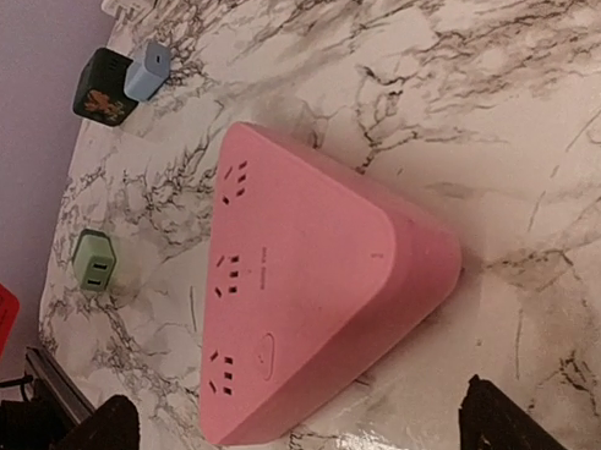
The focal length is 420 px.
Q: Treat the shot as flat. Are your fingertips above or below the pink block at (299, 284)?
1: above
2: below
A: 2
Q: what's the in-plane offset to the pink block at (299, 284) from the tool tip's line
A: Right: 2 mm, up: 7 mm.
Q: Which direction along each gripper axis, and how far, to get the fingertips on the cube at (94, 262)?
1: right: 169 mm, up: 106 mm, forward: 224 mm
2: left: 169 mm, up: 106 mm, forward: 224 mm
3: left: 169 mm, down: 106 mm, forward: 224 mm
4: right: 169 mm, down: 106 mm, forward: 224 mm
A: 3
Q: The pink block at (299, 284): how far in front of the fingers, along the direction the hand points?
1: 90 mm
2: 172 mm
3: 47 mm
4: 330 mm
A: 3
